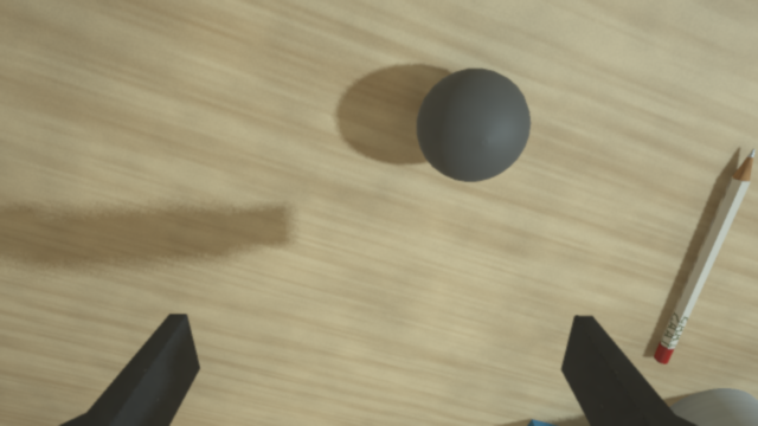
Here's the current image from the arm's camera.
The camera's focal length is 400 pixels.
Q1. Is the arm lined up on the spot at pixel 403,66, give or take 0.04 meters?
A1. No.

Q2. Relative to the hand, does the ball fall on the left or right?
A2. Horizontally, the ball is offset from the gripper to the right.

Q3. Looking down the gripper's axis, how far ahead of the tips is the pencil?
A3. The approach-axis offset between the TCP and the pencil is 0.086 meters.

